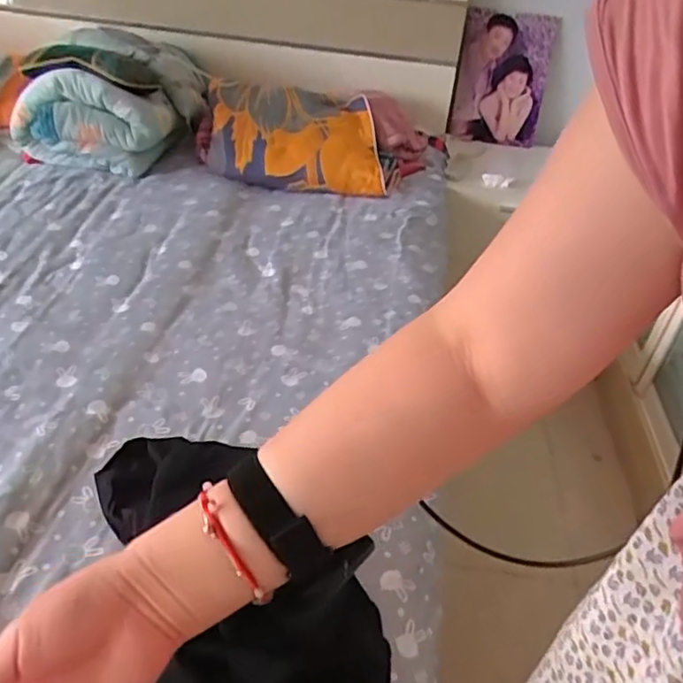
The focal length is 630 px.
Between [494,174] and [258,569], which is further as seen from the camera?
[494,174]

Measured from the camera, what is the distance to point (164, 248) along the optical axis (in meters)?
1.35

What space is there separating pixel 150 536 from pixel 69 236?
3.846 ft

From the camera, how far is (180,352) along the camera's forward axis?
107.3 centimetres

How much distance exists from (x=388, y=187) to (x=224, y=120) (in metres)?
0.47

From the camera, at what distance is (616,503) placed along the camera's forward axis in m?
1.75

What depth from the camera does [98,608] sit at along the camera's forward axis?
0.33m

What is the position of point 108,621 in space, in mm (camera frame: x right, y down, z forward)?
(-121, 145, 328)

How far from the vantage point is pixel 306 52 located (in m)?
2.06

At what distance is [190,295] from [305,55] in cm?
117.9

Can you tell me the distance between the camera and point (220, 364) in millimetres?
1064

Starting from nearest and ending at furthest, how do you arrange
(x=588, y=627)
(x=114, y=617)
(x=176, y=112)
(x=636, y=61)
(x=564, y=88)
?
(x=636, y=61) < (x=114, y=617) < (x=588, y=627) < (x=176, y=112) < (x=564, y=88)

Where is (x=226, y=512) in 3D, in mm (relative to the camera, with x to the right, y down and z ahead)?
(-62, 92, 340)

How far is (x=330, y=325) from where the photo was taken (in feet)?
3.94

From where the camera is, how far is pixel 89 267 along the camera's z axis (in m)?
1.25

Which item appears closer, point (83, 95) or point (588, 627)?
point (588, 627)

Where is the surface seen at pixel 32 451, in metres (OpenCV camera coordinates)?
(-0.420, 0.150, 0.861)

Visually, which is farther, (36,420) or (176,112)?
(176,112)

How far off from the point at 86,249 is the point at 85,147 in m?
0.39

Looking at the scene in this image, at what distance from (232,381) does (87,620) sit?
719mm

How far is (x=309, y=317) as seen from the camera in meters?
1.22

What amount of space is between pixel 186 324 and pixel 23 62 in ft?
3.57

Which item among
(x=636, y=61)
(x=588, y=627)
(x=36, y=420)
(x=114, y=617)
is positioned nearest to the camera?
(x=636, y=61)
